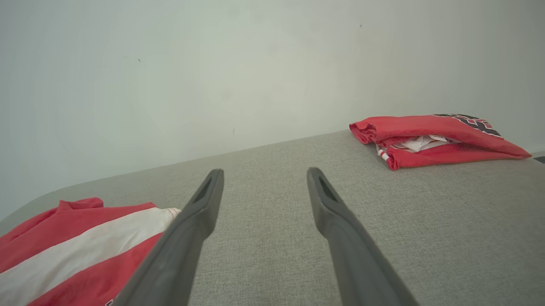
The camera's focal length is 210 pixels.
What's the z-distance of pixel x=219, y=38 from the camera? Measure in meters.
about 0.517 m
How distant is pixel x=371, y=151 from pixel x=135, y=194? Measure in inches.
about 16.6 in
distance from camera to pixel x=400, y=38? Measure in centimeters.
about 51.7 cm
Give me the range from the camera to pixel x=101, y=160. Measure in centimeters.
about 67.3 cm
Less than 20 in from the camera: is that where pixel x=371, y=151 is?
yep
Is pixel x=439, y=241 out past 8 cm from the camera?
yep
